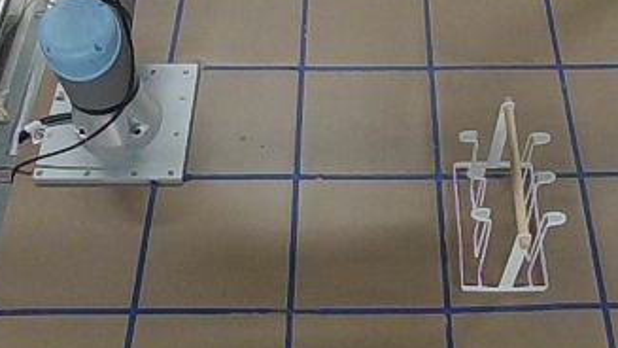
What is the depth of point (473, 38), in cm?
133.6
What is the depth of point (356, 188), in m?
1.170
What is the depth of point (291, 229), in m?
1.130
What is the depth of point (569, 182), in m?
1.172
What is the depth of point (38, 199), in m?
1.158
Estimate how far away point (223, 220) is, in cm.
114.5
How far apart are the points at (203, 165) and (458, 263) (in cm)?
46.4
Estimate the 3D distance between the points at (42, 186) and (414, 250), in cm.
63.1
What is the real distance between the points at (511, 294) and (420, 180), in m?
0.246
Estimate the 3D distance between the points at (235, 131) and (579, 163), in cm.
59.8
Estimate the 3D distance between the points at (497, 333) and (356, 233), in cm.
27.3
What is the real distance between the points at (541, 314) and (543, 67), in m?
0.494
